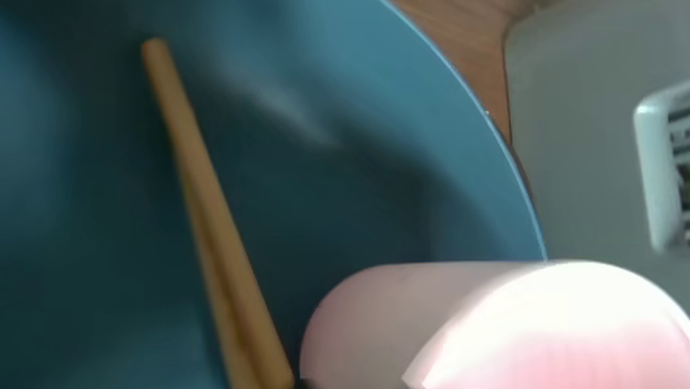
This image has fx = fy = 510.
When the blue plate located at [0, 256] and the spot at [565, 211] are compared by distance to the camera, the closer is the blue plate located at [0, 256].
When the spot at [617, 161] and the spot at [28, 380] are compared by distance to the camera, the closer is the spot at [28, 380].
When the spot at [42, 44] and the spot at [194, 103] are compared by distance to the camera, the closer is the spot at [42, 44].
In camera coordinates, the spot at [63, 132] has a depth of 5.1in.
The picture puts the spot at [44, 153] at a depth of 5.0in.
